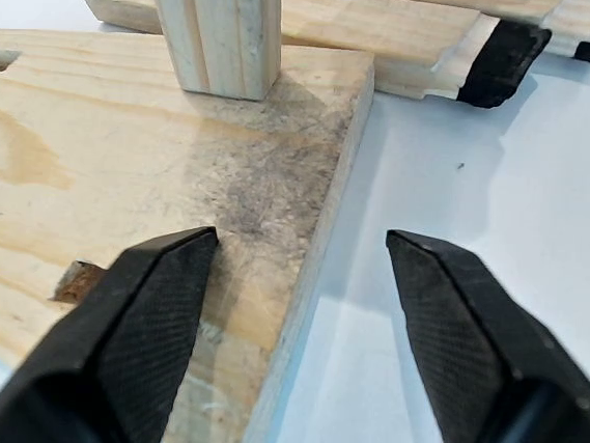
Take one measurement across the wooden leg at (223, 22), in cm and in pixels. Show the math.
Real size ≈ 4.8 cm
Endpoints: (161, 22), (279, 22)
Size in the image = 279 - 161 = 118 px
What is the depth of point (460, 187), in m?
0.131
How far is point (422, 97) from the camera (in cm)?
15.5
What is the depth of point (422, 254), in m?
0.075
